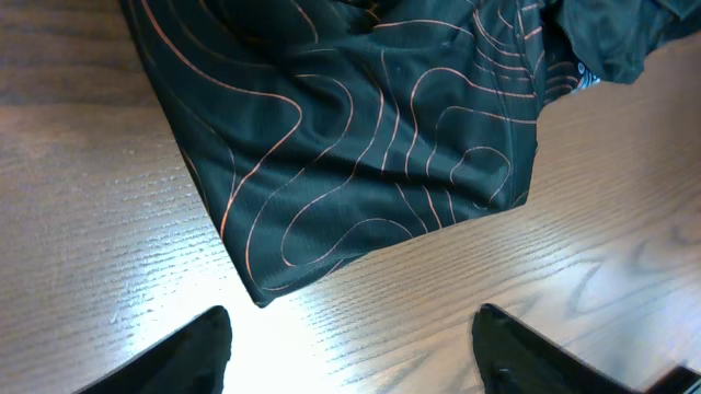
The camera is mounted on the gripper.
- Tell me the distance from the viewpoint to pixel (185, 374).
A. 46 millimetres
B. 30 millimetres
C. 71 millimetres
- C
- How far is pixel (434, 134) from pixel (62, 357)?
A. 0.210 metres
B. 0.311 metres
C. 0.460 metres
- A
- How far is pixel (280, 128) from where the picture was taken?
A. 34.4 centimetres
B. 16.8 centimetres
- B
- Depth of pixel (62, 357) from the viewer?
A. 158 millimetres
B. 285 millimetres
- A
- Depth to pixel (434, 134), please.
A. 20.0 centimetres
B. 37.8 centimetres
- A
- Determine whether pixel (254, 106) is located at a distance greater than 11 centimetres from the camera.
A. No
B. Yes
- B
